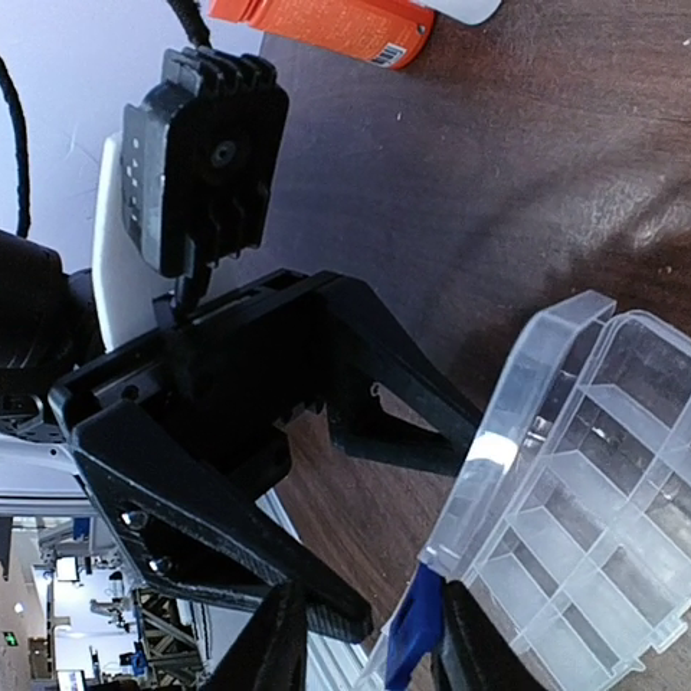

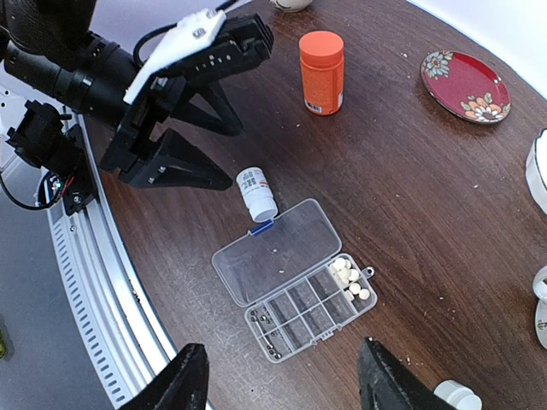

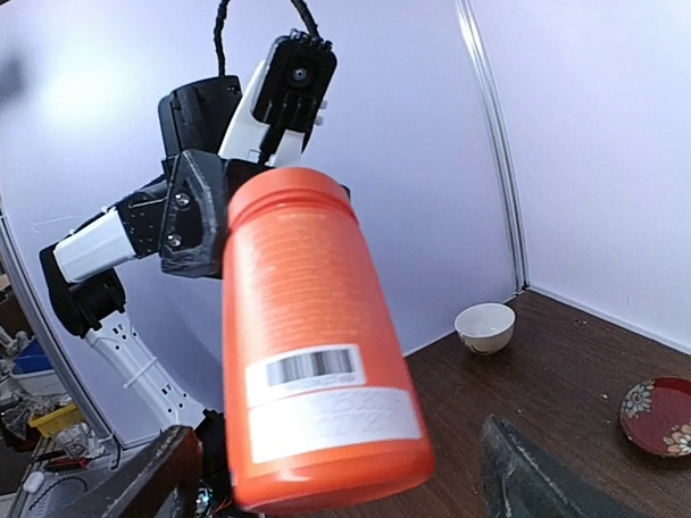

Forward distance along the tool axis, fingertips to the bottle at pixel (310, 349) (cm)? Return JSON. {"result_cm": 1.0}
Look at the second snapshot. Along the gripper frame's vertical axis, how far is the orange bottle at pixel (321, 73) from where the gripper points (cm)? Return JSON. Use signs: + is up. {"up_cm": 10.0}
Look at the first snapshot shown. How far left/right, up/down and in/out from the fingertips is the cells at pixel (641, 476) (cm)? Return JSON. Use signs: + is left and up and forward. {"left_cm": -8.0, "up_cm": 0.3, "forward_cm": 3.4}
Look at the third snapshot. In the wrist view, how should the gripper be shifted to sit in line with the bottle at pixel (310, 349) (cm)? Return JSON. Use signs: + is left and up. {"left_cm": 0.7, "up_cm": 2.7}
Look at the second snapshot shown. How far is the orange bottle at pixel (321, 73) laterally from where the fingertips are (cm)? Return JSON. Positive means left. {"left_cm": -4.8}
